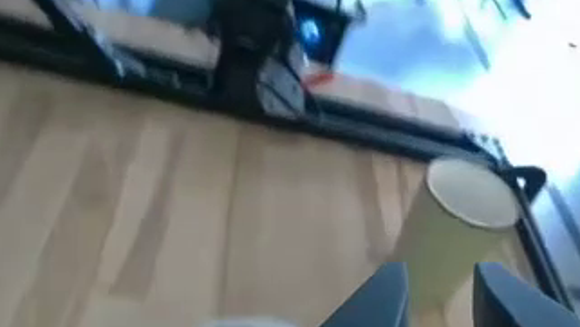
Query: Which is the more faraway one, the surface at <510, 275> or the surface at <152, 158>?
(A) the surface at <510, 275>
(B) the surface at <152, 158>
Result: B
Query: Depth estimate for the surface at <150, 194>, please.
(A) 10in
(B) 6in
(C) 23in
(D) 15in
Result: C
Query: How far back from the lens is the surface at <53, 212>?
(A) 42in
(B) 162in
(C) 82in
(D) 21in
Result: D
